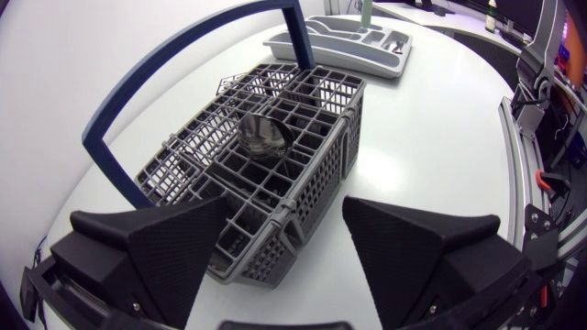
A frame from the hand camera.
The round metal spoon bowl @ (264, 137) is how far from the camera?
around 14.3cm

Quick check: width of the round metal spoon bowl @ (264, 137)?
around 3.7cm

